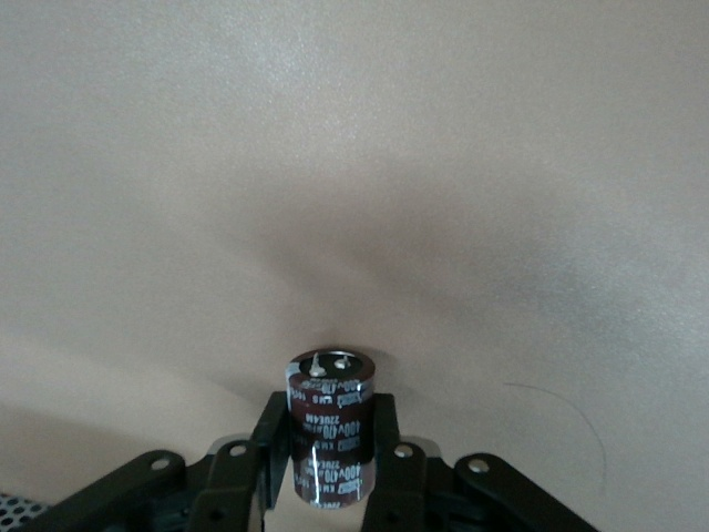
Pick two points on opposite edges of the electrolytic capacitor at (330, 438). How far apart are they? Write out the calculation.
Actual size ≈ 5.3 cm
Endpoints: (330, 348), (330, 508)
Size in the image = 508 − 348 = 160 px
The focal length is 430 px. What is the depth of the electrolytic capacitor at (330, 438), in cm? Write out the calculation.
Depth = focal length × actual size ÷ size in the image = 430 × 5.3 ÷ 160 = 14.2 cm
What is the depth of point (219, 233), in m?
0.16
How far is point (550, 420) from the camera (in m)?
0.17
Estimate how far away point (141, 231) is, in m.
0.16
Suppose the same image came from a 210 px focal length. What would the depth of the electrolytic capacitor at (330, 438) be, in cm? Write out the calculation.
Depth = focal length × actual size ÷ size in the image = 210 × 5.3 ÷ 160 = 7.0 cm
